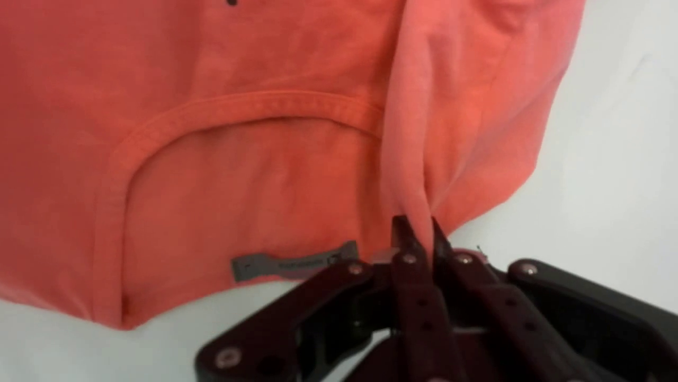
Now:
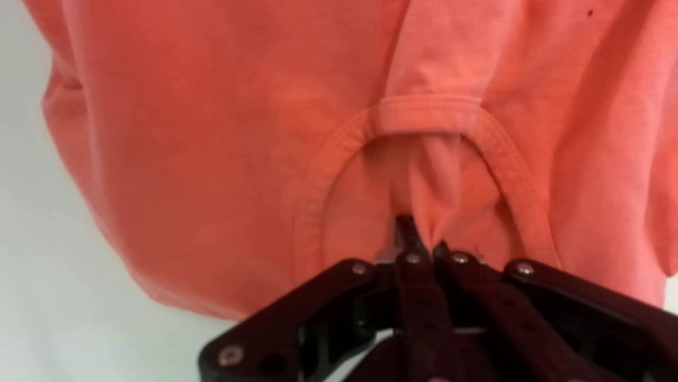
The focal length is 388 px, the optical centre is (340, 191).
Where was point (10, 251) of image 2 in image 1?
out of view
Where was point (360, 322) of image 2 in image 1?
on the gripper
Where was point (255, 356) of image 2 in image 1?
on the gripper
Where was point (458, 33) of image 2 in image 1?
[310, 53]
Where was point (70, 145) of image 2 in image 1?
out of view
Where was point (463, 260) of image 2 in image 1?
on the gripper
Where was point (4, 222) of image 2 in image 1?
out of view
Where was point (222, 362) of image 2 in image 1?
on the gripper
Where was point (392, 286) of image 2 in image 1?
on the gripper
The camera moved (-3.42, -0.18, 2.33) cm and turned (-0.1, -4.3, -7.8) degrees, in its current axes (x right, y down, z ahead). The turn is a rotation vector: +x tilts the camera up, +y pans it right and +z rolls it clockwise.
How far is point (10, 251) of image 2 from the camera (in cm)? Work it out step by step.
Same point in image 1: out of view, so can't triangulate
Depth ≈ 19.5 cm
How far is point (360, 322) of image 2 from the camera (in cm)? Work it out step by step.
Same point in image 1: it moves with the camera, so can't triangulate
Depth ≈ 12.3 cm
